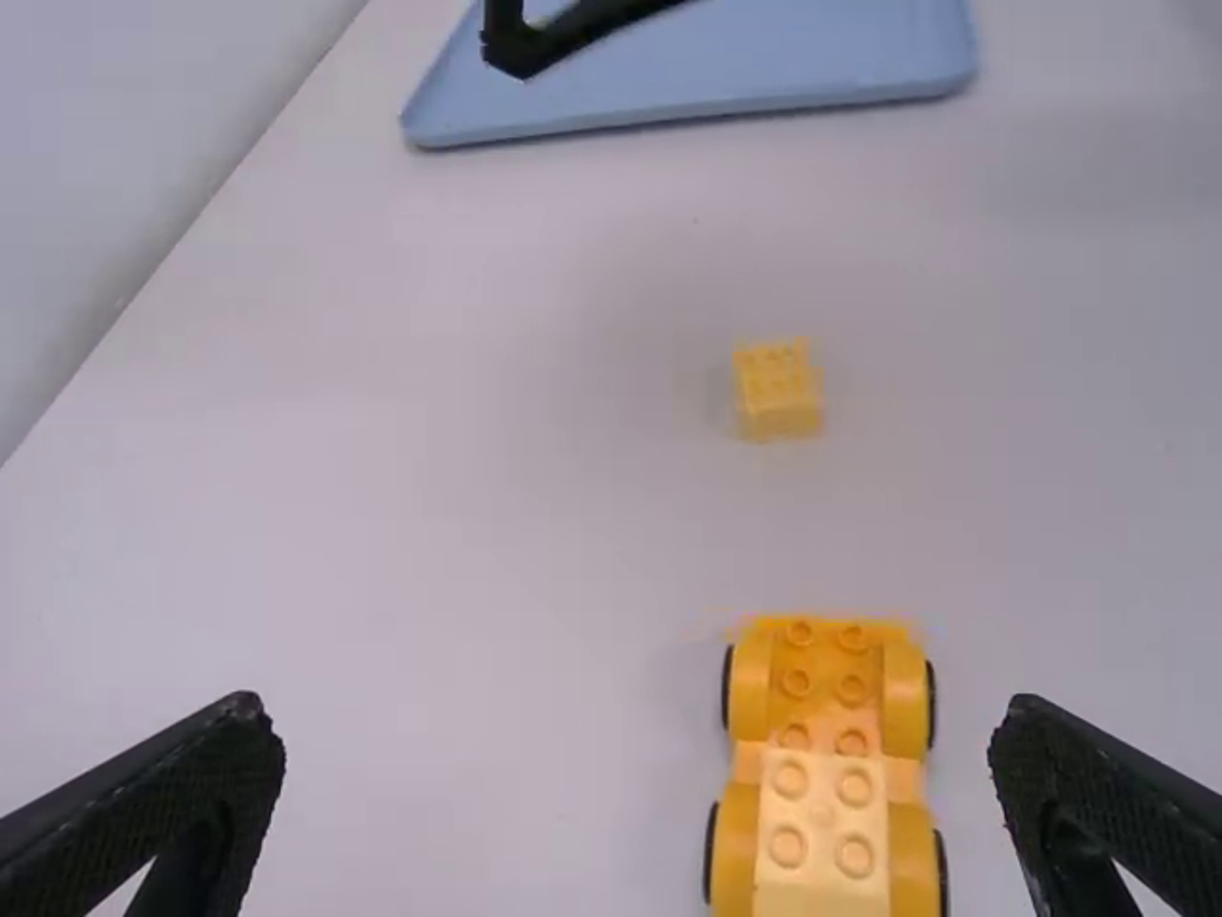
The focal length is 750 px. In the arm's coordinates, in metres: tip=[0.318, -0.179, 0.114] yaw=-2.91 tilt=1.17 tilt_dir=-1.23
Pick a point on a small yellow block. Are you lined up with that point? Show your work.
Small yellow block: pixel (781, 392)
Spot straight below the gripper: (749, 900)
Offset right in the picture ≈ 0.029 m
Offset up in the picture ≈ 0.176 m
Picture right, in the arm's axes = (cos(yaw), sin(yaw)) = (cos(-2.91), sin(-2.91)) = (-0.973, -0.230)
Picture up, in the arm's axes = (-sin(yaw), cos(yaw)) = (0.230, -0.973)
Move = offset right × picture right + offset up × picture up = 0.029 × (-0.973, -0.230) + 0.176 × (0.230, -0.973) = (0.012, -0.178) m
Target = tip + move = (0.318, -0.179) + (0.012, -0.178) = (0.330, -0.357) m
Distance to move = √(0.012² + (-0.178)²) = 0.178 m
Lined up (within 0.02 m)? 0.178 ≥ 0.02, so no
